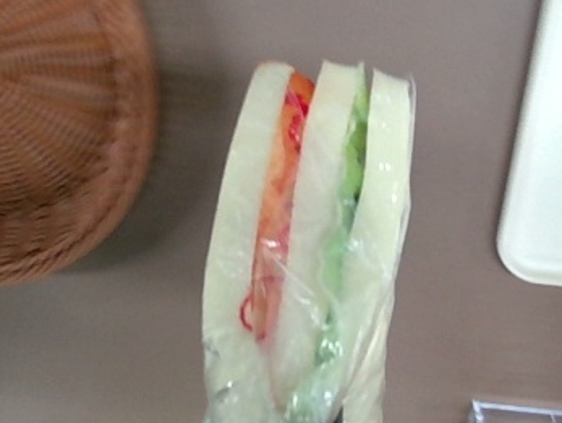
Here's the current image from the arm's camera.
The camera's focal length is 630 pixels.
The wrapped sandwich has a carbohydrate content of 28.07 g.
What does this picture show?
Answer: A sandwich in clear plastic wrap is seen above a grayish-brown surface, with part of a wicker basket and a white tray-like object at the sides.
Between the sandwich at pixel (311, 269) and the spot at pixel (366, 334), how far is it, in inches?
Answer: ~0.7in
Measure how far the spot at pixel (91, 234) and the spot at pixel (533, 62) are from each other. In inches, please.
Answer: ~12.7in
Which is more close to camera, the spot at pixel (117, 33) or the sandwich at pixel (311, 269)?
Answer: the sandwich at pixel (311, 269)
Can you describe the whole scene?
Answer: A sandwich made with white bread, with a red-orange filling and a green filling, sits in clear plastic in the middle of the view. Part of a brown woven basket is at the upper left, and the edge of a white object with a rounded corner is at the right. The surface behind them is a plain grayish brown.
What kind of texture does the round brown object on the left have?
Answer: A woven wicker texture
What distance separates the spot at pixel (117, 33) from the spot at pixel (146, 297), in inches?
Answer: ~8.6in
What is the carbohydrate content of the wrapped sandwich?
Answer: The wrapped sandwich has a carbohydrate content of 28.07 g.
